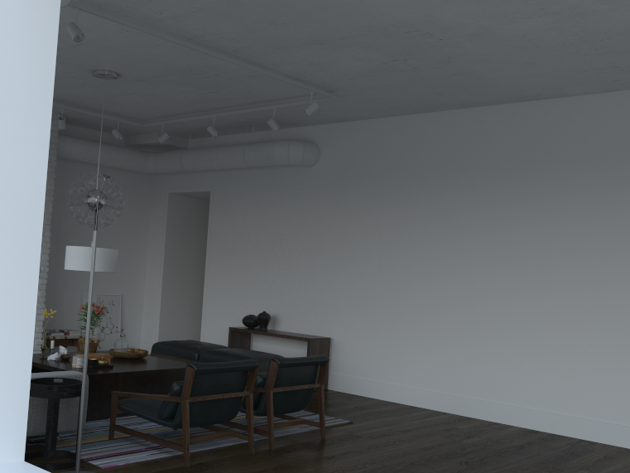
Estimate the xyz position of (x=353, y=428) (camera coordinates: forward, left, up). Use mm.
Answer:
(6598, -348, -1724)

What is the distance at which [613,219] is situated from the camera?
268 inches

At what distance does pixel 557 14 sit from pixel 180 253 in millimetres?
7408

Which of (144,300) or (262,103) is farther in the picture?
(144,300)

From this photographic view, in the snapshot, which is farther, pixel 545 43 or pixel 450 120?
pixel 450 120

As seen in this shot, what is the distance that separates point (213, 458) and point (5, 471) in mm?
2788

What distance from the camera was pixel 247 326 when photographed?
936 centimetres

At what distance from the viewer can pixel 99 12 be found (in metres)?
5.32

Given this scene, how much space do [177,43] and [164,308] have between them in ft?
19.2

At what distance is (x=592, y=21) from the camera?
514 centimetres

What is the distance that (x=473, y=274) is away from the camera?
7667mm

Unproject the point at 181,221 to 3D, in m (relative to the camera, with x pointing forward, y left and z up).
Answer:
(11.22, 2.05, 0.23)

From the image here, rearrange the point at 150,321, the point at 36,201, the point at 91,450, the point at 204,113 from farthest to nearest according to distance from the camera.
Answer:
the point at 150,321 → the point at 204,113 → the point at 91,450 → the point at 36,201

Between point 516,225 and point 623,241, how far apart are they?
104cm

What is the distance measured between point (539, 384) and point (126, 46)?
16.2 feet

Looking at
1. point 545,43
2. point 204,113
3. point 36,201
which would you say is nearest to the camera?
point 36,201

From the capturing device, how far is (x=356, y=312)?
8.60 metres

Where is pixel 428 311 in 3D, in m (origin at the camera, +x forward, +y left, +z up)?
(7.98, -1.22, -0.81)

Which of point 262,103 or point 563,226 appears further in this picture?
point 262,103

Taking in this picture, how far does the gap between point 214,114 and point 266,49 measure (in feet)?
8.50

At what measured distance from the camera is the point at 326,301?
29.2 ft

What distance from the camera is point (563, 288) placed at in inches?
278

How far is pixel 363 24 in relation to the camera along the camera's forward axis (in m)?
5.45
